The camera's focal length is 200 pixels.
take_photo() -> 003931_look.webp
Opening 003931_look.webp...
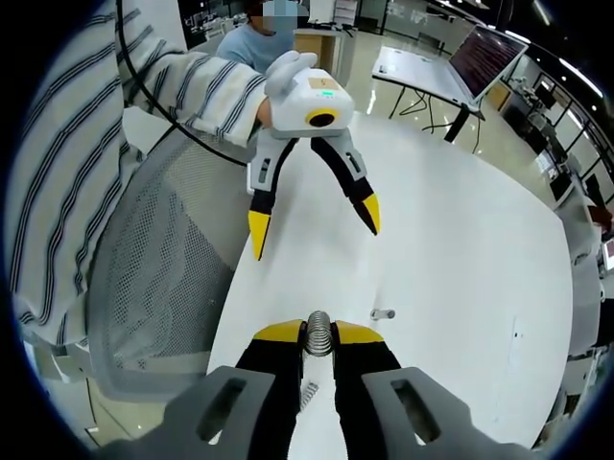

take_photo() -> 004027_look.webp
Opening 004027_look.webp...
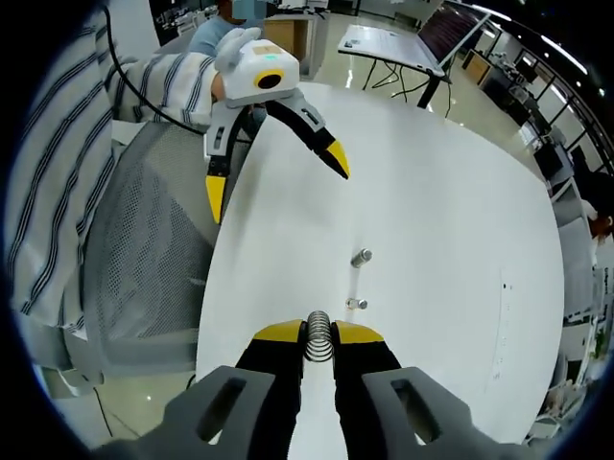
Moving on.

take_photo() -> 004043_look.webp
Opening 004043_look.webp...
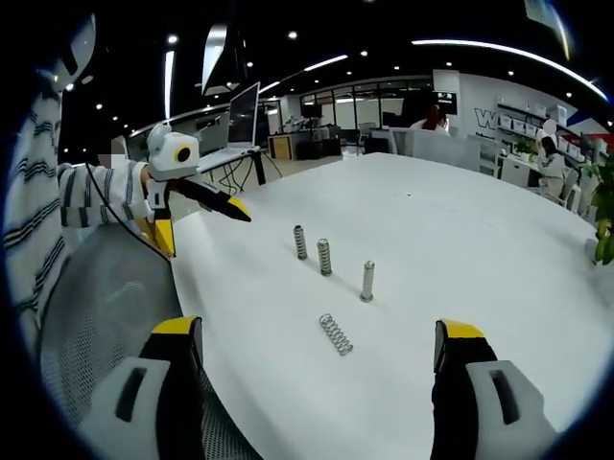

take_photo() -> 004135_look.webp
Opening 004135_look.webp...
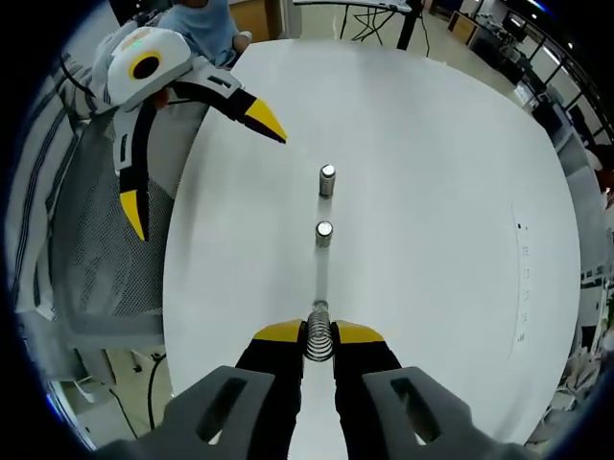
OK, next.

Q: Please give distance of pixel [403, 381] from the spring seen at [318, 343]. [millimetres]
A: About 55 mm.
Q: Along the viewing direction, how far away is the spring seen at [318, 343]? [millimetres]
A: About 97 mm.
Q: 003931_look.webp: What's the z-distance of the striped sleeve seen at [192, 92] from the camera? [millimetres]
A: About 176 mm.
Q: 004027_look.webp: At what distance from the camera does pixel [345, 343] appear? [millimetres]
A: About 83 mm.
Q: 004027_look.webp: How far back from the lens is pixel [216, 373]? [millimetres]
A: About 53 mm.
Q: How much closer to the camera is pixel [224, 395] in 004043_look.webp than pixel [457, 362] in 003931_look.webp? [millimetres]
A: 83 mm.
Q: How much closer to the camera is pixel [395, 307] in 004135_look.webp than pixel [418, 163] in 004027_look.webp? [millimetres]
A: 159 mm.
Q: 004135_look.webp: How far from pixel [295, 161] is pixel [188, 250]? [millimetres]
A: About 182 mm.
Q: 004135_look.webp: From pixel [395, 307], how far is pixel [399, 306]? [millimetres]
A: About 5 mm.
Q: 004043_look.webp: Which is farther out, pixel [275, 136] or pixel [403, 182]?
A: Pixel [275, 136].
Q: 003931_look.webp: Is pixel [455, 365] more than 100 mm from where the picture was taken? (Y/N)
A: Y.
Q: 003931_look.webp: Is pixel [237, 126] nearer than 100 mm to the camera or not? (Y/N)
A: N.
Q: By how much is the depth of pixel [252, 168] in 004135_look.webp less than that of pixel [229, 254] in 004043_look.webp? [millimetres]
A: 120 mm.
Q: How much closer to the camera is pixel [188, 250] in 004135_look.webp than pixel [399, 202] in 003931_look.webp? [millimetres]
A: 118 mm.
